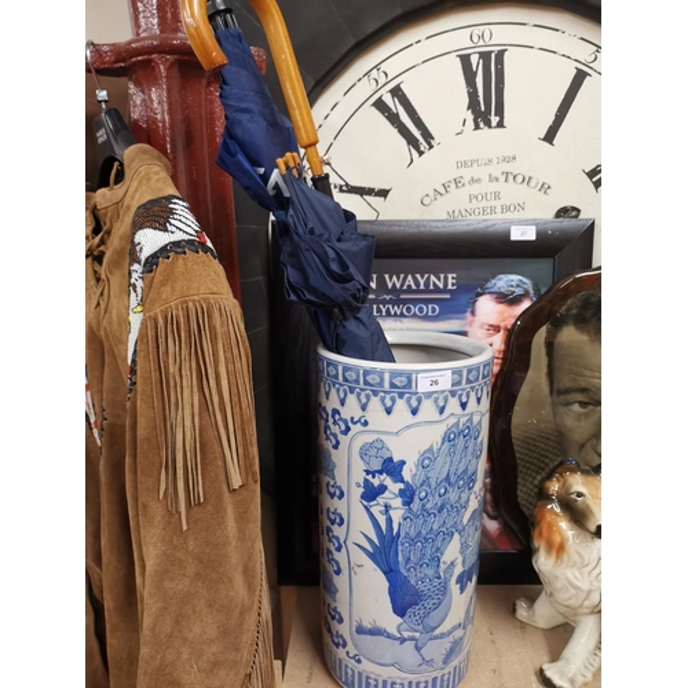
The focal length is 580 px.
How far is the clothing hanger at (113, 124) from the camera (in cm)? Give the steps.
Edges: (90, 41), (101, 188)
Actual span ~ 19.4 cm
Span in pixels = sqrt((101 - 90)**2 + (188 - 41)**2) = 147 px
Depth = focal length * actual span / span in pixels = 580 * 19.4 / 147 = 76.5 cm
